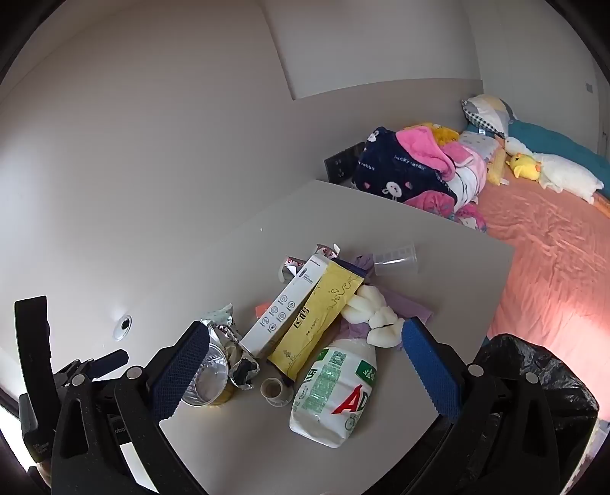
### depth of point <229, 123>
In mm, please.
Somewhere near 389 millimetres.

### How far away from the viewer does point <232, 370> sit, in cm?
That's 21.6 centimetres.

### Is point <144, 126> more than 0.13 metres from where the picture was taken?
yes

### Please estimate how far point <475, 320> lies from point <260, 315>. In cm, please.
That's roughly 26.9 centimetres.

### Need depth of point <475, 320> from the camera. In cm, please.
Close to 21.6 centimetres.

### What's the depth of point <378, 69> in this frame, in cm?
It's about 55.5 centimetres away.

